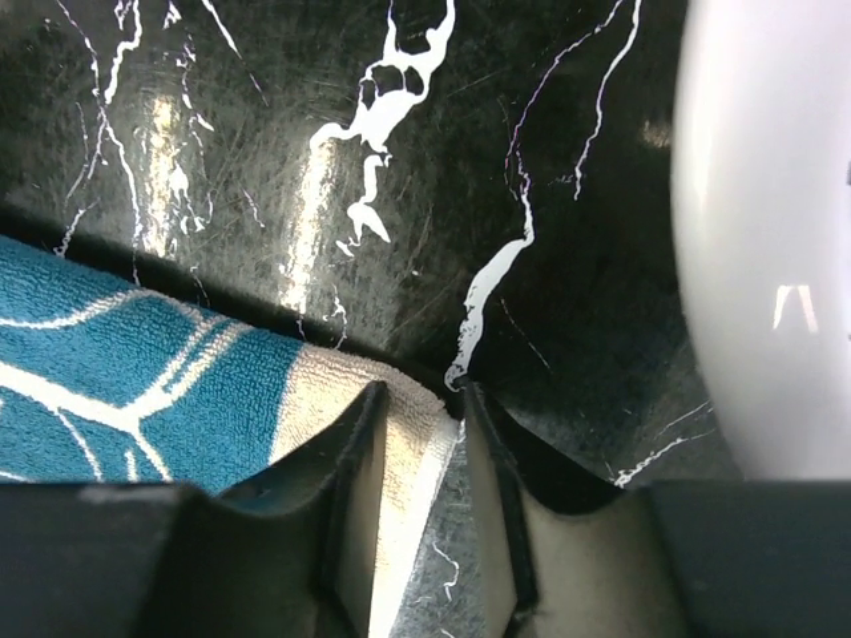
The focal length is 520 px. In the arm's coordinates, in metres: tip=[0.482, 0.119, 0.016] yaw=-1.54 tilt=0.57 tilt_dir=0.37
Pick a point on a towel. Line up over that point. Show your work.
Towel: pixel (130, 384)
Spot straight below the gripper: (425, 390)
Error right in the image ≈ -0.093 m
Error up in the image ≈ -0.002 m
Image right, in the arm's axes = (cos(yaw), sin(yaw)) = (cos(-1.54), sin(-1.54)) = (0.031, -1.000)
Image up, in the arm's axes = (-sin(yaw), cos(yaw)) = (1.000, 0.031)
Move = error right × image right + error up × image up = -0.093 × (0.031, -1.000) + (-0.002) × (1.000, 0.031) = (-0.005, 0.093) m
New position = tip + move = (0.482, 0.119) + (-0.005, 0.093) = (0.477, 0.212) m
Distance to move = √((-0.005)² + 0.093²) = 0.093 m
Lined up already (within 0.02 m)? 0.093 ≥ 0.02, so no
